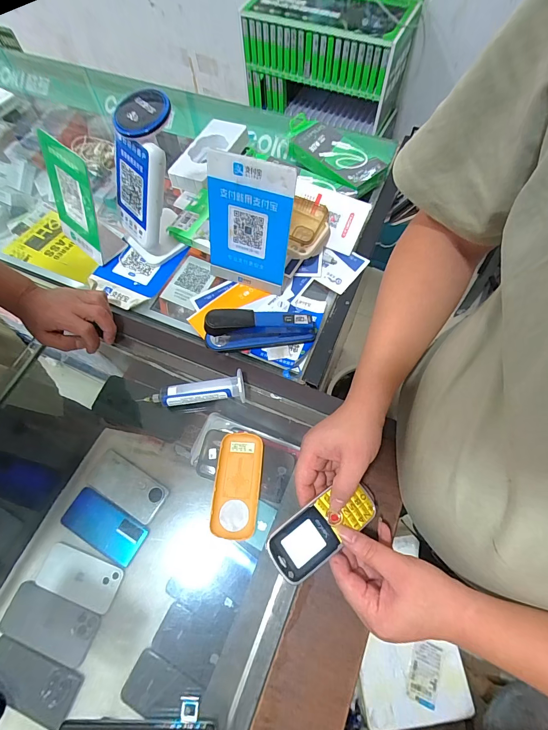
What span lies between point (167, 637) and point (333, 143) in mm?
889

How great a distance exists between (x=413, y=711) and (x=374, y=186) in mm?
1172

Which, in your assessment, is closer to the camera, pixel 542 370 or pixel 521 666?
pixel 542 370

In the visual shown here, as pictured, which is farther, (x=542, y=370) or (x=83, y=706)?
(x=83, y=706)

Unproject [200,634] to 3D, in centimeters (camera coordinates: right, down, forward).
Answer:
(-12.0, 44.4, 55.7)

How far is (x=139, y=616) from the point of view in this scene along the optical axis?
57.2 centimetres

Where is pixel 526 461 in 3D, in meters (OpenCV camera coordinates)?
(0.176, 0.067, 0.236)

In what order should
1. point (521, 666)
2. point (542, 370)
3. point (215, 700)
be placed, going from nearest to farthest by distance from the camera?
point (542, 370) < point (521, 666) < point (215, 700)

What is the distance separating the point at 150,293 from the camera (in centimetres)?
52.8

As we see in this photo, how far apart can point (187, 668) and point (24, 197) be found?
1.193 metres

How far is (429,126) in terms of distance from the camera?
0.283 meters

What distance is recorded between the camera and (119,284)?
0.535m

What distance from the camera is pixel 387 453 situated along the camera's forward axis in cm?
41.1

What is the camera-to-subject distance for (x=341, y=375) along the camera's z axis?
111.1 centimetres

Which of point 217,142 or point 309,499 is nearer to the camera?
point 309,499

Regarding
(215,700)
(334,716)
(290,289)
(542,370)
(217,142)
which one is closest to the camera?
(542,370)

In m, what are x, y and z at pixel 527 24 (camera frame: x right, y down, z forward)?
(0.158, -0.212, 0.211)

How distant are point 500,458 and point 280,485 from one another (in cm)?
32.4

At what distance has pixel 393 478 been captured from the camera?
15.75 inches

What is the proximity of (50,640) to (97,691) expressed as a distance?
0.113 metres

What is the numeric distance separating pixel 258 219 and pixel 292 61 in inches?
30.35

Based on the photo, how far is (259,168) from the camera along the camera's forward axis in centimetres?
40.5

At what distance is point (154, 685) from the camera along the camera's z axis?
20.82 inches
